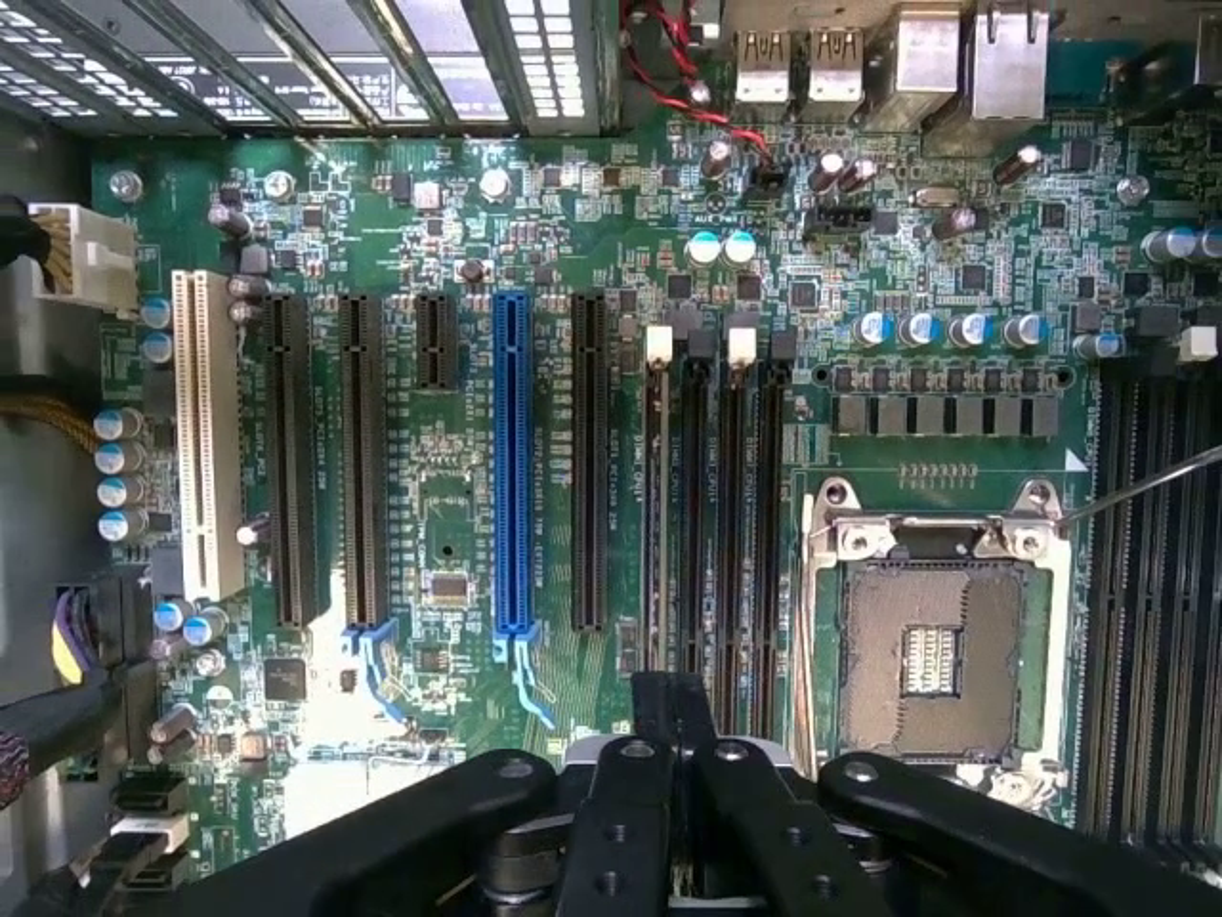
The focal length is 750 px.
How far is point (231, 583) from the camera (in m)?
0.202
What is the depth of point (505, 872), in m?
0.095
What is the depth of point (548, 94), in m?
0.173
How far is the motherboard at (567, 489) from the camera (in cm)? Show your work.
Real size ~ 27.3 cm
Opposite edges: (107, 510), (1093, 466)
Apparent size = sqrt((1093 - 107)**2 + (510 - 466)**2) = 987 px
Depth = focal length * real size / apparent size = 750 * 27.3 / 987 = 20.7 cm
